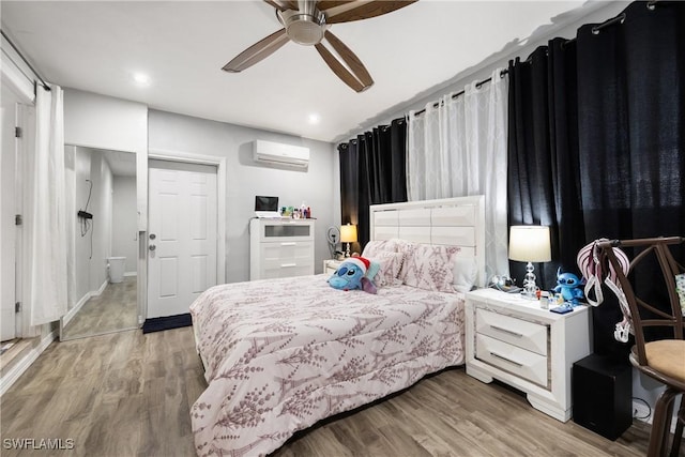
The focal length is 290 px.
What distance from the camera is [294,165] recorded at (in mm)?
4527

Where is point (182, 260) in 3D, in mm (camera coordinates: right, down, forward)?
(-2128, 427, 3836)

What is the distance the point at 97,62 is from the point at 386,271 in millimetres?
3207

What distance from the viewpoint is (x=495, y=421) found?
1.70 metres

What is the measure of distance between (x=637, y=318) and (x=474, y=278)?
4.53ft

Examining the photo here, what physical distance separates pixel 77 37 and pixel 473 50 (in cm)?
315

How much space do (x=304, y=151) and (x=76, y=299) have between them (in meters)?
3.31

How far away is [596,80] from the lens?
1855mm

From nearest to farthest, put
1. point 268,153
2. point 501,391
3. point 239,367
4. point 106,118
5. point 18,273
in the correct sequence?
1. point 239,367
2. point 501,391
3. point 18,273
4. point 106,118
5. point 268,153

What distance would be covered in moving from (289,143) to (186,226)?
1930 mm

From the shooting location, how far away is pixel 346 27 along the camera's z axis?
6.87ft

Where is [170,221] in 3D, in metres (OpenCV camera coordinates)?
(-2.24, -0.10, 3.76)

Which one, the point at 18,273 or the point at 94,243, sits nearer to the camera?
the point at 18,273

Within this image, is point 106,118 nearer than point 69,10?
No

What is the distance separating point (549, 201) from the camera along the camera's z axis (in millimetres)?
2121

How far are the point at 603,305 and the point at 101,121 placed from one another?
4826 millimetres

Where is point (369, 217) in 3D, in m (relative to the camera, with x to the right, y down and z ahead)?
(0.38, -0.15, 3.98)

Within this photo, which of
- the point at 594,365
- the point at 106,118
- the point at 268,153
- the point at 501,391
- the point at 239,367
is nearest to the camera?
the point at 239,367

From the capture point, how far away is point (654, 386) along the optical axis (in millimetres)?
1717

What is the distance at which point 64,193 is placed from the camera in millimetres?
2971

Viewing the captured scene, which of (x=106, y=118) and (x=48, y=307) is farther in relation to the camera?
(x=106, y=118)

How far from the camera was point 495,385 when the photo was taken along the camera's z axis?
2.09m

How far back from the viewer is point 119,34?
7.16 ft
